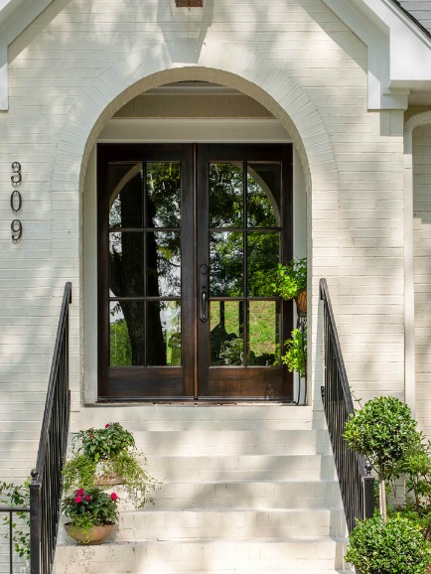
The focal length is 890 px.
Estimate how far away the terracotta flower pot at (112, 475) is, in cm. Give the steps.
Edge pixels: (97, 480), (125, 480)
Physical span ~ 17.6 cm
Span in pixels = 125 - 97 = 28 px
Depth = focal length * physical span / span in pixels = 890 * 17.6 / 28 = 559.4 cm
